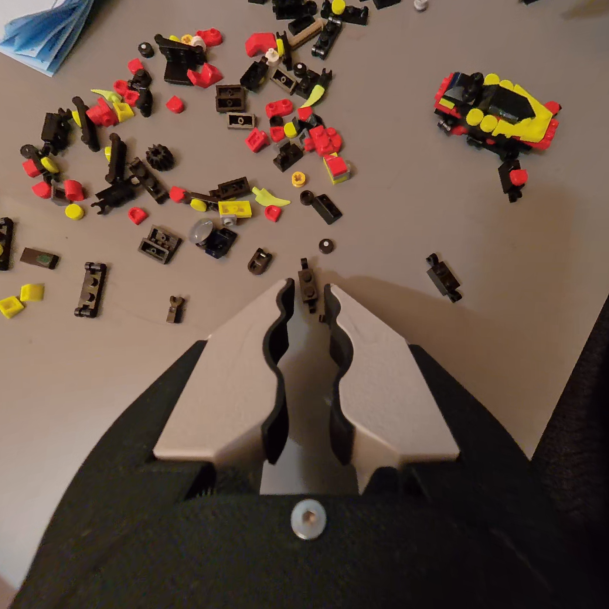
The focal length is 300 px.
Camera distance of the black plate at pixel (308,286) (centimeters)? The black plate at pixel (308,286) is at a depth of 15.4 centimeters.
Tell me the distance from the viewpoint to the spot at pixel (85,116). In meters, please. The spot at pixel (85,116) is at a depth of 0.170 meters.
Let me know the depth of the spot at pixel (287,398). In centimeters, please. The camera is separated from the spot at pixel (287,398) by 14.8 centimeters.
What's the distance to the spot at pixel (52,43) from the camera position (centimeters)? The camera is separated from the spot at pixel (52,43) by 18.2 centimeters.
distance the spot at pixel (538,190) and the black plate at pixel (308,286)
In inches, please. Straight-line distance, the spot at pixel (538,190) to the black plate at pixel (308,286): 5.7 inches.
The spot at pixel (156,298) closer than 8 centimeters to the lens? no
